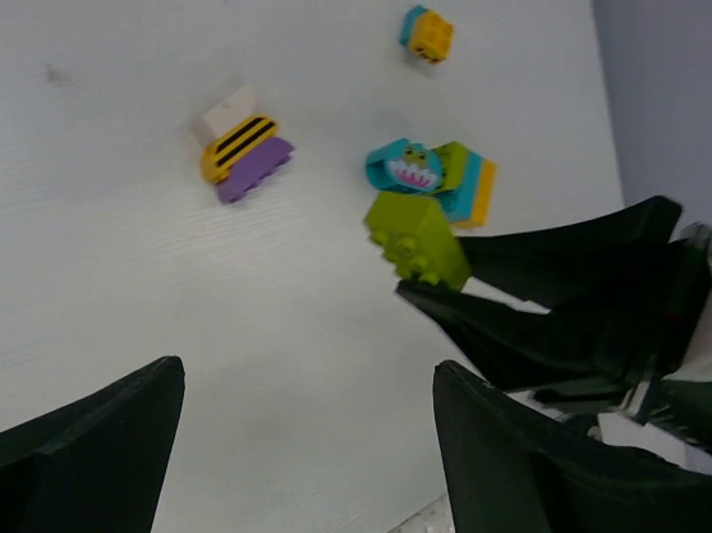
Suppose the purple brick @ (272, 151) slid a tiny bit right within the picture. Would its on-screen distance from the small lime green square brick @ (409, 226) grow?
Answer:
No
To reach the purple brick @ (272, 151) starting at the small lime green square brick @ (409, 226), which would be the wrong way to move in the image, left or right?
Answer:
Right
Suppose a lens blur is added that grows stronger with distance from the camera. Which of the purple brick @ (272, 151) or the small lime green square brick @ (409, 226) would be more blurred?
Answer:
The purple brick
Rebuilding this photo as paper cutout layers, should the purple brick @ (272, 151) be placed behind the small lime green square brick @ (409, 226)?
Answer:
Yes
